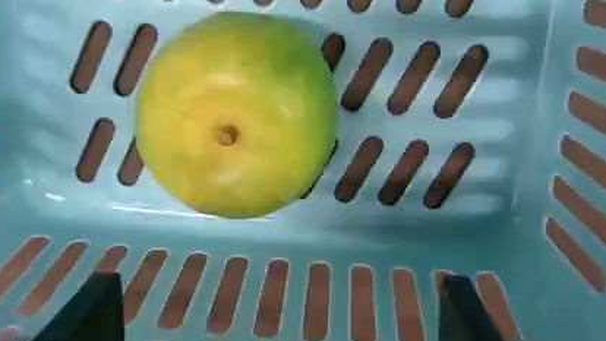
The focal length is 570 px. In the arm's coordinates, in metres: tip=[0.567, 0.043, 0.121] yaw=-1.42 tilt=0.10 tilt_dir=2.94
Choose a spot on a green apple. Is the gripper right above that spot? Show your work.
Green apple: pixel (236, 111)
Spot straight below the gripper: (301, 198)
Offset right in the picture: about -0.022 m
Offset up in the picture: about 0.036 m
Picture right, in the arm's axes = (cos(yaw), sin(yaw)) = (cos(-1.42), sin(-1.42)) = (0.150, -0.989)
Picture up, in the arm's axes = (-sin(yaw), cos(yaw)) = (0.989, 0.150)
Move = offset right * picture right + offset up * picture up = -0.022 * (0.150, -0.989) + 0.036 * (0.989, 0.150) = (0.032, 0.027) m
Goal = tip + move = (0.567, 0.043) + (0.032, 0.027) = (0.599, 0.070) m
Length of the move = sqrt(0.032^2 + 0.027^2) = 0.042 m
Lined up (within 0.02 m)? 0.042 >= 0.02, so no
